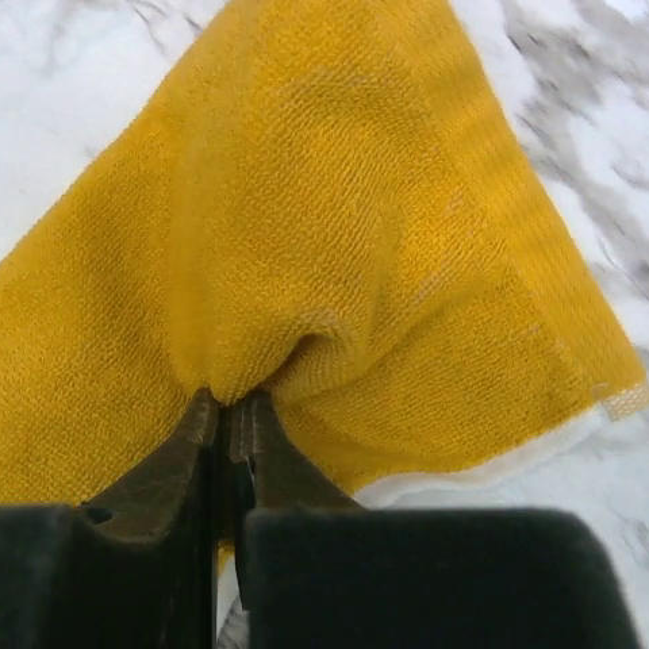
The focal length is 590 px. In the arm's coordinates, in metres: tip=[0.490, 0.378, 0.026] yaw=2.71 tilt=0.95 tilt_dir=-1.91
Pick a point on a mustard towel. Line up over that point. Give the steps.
Mustard towel: at (306, 244)
Going straight down, the gripper lands at: (238, 399)
Gap right in the image ~ 0.019 m
Gap up in the image ~ 0.035 m
Image right, in the arm's axes = (cos(yaw), sin(yaw)) = (cos(2.71), sin(2.71)) = (-0.908, 0.418)
Image up, in the arm's axes = (-sin(yaw), cos(yaw)) = (-0.418, -0.908)
Move = gap right * image right + gap up * image up = 0.019 * (-0.908, 0.418) + 0.035 * (-0.418, -0.908) = (-0.032, -0.024) m
Goal = tip + move = (0.490, 0.378) + (-0.032, -0.024) = (0.458, 0.354) m
Length of the move = sqrt((-0.032)**2 + (-0.024)**2) = 0.040 m
Lined up before moving (within 0.02 m)? 0.040 >= 0.02, so no
